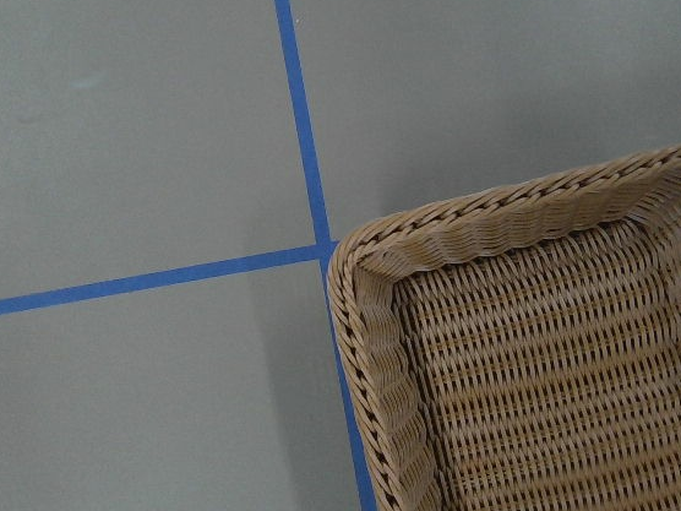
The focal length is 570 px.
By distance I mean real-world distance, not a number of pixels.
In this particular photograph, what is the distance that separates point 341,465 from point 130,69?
0.993 ft

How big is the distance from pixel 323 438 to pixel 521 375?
5.20 inches

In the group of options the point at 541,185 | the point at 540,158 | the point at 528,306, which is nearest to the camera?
the point at 541,185

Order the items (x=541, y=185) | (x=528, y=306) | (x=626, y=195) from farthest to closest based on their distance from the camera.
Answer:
(x=528, y=306) → (x=626, y=195) → (x=541, y=185)

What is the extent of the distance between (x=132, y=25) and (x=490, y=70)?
249 millimetres

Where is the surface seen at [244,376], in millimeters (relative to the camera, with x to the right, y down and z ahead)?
(-63, 80, 375)

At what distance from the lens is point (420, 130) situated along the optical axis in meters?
0.385

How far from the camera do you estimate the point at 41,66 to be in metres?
0.396

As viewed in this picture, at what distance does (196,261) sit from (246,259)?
3.4 centimetres

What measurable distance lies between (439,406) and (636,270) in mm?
151

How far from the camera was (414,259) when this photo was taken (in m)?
0.345

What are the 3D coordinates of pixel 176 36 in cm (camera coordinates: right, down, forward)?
(-11.3, -15.2, 39.4)

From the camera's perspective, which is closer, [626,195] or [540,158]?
[626,195]

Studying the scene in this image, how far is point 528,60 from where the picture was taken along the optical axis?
386 mm

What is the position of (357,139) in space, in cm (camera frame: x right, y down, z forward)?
(1.1, -7.9, 38.6)

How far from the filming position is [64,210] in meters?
0.388

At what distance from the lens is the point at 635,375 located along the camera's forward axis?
13.88 inches

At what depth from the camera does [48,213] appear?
388mm

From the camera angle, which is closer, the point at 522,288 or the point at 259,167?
the point at 522,288

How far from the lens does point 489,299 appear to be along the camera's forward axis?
0.358 meters

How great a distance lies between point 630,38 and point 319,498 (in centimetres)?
37.1

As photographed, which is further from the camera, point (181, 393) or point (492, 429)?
point (181, 393)

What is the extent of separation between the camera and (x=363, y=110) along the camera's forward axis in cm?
38.7
